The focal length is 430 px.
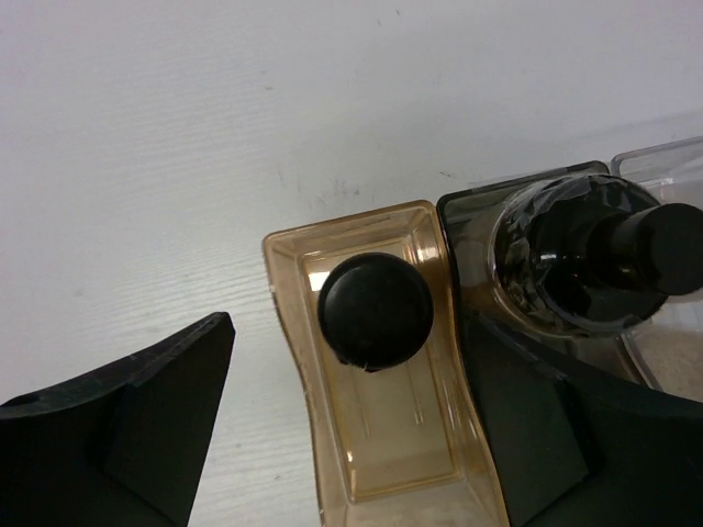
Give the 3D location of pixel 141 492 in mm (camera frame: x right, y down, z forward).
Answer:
(-43, 48, 90)

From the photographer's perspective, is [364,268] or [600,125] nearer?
[364,268]

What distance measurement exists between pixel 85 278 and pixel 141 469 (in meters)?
0.209

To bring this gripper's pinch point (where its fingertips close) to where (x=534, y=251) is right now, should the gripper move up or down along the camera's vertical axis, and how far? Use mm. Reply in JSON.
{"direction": "up", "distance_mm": 24}

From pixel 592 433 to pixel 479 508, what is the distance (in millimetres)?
179

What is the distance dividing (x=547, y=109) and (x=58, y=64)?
30.5 centimetres

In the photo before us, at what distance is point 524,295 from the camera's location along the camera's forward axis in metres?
0.153

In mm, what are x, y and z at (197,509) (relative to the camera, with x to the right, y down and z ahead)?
(-88, 145, 251)

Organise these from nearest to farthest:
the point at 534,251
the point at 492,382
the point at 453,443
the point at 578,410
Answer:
the point at 578,410
the point at 492,382
the point at 534,251
the point at 453,443

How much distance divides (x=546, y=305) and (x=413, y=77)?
0.175m

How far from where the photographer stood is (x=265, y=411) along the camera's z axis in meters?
0.253

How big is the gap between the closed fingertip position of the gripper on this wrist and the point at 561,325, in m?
0.074

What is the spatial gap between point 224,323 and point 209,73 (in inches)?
7.42

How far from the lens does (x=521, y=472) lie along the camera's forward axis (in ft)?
0.333

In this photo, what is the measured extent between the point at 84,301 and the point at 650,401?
0.282m

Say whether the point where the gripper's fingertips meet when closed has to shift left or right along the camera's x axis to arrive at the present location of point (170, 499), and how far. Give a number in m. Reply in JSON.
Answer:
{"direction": "left", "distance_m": 0.043}

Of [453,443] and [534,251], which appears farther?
[453,443]

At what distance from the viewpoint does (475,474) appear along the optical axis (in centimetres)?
23.8

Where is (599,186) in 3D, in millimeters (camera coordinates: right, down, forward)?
(85, -26, 146)

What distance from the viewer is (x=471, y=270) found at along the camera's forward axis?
0.626 feet

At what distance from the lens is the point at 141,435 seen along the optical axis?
90 mm

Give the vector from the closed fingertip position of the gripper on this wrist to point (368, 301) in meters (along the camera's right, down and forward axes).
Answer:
(0.007, -0.007, 0.001)

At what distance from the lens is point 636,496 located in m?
0.061

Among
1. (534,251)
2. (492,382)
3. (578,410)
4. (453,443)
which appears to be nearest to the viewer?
(578,410)

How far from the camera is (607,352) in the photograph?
220mm

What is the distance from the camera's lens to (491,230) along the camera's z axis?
17.5 centimetres
